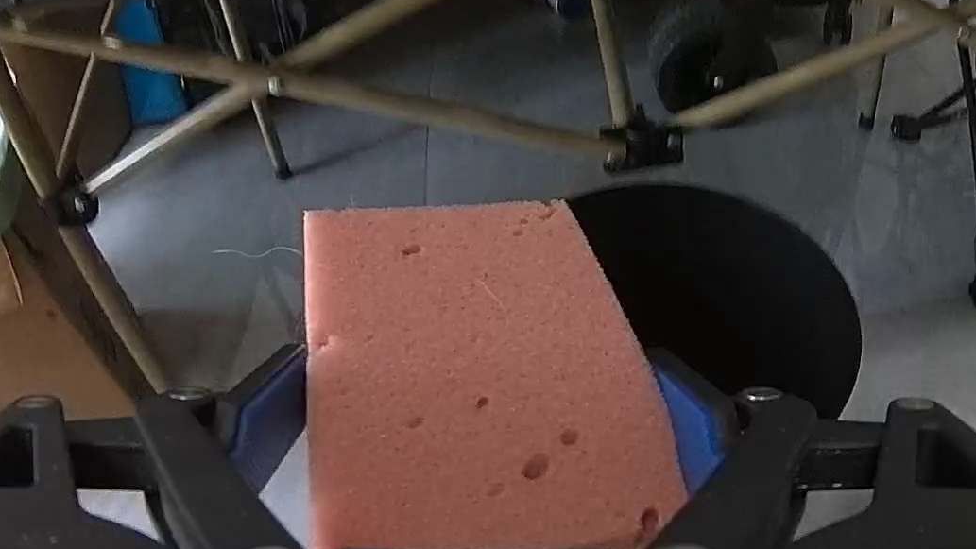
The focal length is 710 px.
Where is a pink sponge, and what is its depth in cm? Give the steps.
Position in the image: (485, 402)
Edge pixels: (308, 390), (654, 380)
Size in the image = sqrt((654 - 308)^2 + (390 - 380)^2) = 346 px
True size: about 6.5 cm
Depth = focal length * true size / size in the image = 710 * 6.5 / 346 = 13.3 cm
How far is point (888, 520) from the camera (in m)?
0.061
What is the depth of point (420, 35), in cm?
125.2
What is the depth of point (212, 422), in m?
0.101
